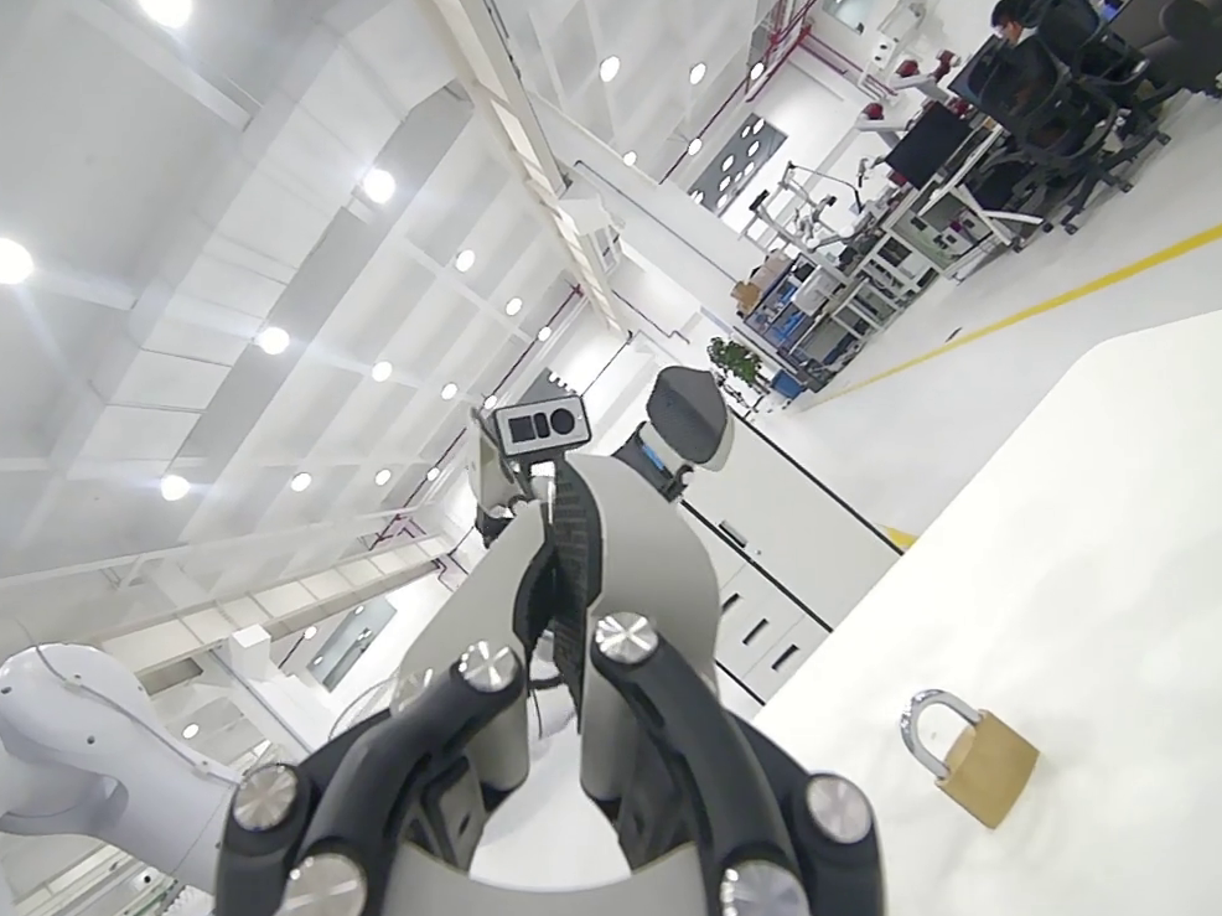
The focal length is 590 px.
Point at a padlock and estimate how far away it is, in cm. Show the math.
Location: (989, 766)
Edge pixels: (938, 783), (993, 714)
Size in the image = √((993 − 938)² + (783 − 714)²) = 88 px
Real size ≈ 4.3 cm
Distance from the camera = focal length × real size / size in the image = 590 × 4.3 / 88 = 28.8 cm
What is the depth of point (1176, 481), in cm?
30.9
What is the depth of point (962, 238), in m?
4.339
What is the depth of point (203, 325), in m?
3.344
